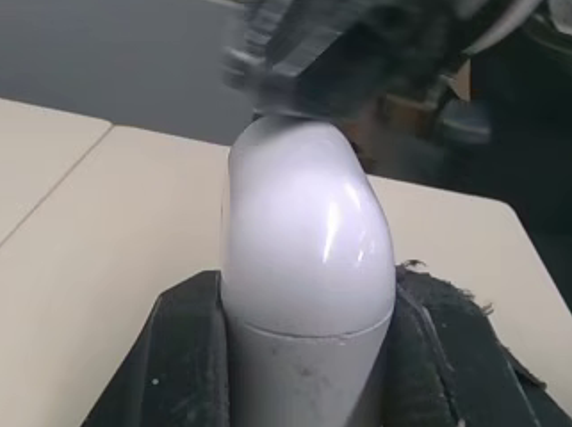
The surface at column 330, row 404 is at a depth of 7.6 centimetres.
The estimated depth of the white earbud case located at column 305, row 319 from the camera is 7.4 centimetres.
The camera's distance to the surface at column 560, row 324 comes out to 48.1 centimetres.
